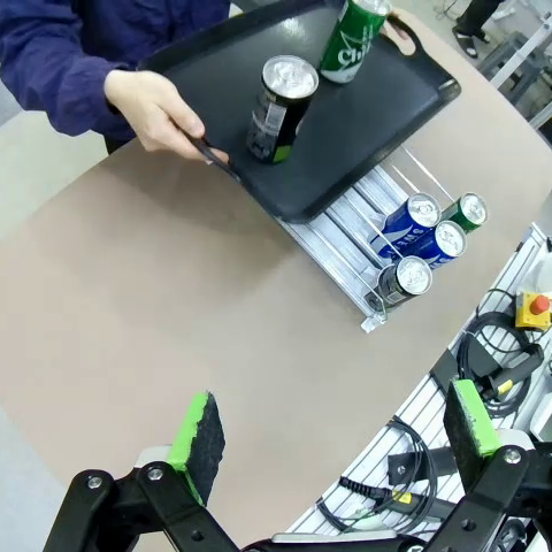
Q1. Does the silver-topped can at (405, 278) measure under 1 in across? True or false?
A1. False

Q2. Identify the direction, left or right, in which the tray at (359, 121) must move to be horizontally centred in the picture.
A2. left

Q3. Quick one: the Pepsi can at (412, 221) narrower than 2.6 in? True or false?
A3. True

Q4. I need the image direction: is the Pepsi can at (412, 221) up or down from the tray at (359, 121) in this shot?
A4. down

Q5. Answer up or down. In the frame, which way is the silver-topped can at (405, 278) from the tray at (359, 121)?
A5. down

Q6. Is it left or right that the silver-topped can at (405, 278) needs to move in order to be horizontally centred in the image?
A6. left

